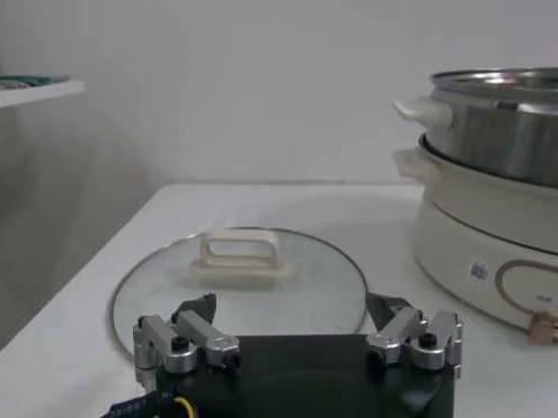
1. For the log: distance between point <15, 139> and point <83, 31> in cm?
approx. 27.0 cm
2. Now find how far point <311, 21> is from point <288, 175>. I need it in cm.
approx. 27.7 cm
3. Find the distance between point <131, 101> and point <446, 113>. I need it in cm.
approx. 57.4 cm
